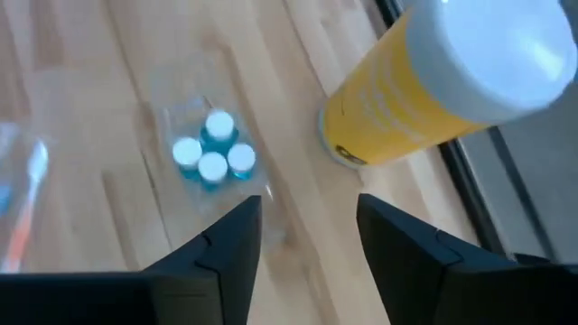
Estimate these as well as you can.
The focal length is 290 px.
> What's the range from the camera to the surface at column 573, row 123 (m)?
0.479m
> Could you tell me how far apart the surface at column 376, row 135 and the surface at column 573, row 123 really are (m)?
0.449m
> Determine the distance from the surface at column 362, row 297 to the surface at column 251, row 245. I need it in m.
0.307m
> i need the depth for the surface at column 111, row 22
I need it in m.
0.331m
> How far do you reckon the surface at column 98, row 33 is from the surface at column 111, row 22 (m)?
0.020m
